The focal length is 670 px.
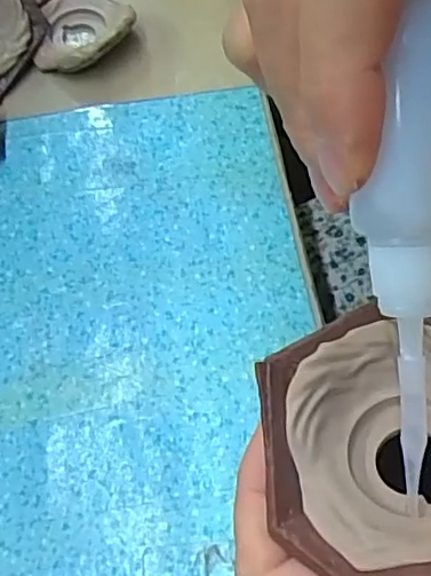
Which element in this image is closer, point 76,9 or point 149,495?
point 149,495

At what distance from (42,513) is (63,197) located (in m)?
0.127

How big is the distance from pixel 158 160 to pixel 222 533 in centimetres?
15.4

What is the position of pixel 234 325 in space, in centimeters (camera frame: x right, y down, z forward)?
(0.7, 1.4, 25.1)

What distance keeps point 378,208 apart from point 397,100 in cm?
2.1

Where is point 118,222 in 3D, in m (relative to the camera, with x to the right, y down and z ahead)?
(-0.040, -0.027, 0.274)

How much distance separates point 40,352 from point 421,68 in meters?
0.181

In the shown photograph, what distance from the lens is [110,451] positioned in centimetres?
23.3

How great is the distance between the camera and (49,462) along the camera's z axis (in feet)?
0.763

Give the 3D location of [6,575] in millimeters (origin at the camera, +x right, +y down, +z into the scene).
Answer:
(-67, 92, 218)

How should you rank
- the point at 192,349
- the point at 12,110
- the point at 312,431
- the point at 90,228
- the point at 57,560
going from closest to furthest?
the point at 312,431
the point at 57,560
the point at 192,349
the point at 90,228
the point at 12,110

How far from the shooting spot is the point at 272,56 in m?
0.128

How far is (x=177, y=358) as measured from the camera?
0.808 feet

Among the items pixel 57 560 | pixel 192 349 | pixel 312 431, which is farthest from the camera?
pixel 192 349

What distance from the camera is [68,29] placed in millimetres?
323

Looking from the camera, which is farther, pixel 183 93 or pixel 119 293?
pixel 183 93

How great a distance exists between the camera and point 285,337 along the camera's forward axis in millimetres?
249

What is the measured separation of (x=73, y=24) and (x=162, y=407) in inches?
7.72

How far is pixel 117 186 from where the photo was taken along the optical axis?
0.928 ft

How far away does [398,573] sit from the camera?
0.136 meters

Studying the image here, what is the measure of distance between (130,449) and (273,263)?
0.291 feet

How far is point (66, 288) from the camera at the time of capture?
10.35 inches

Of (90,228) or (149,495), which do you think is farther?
(90,228)
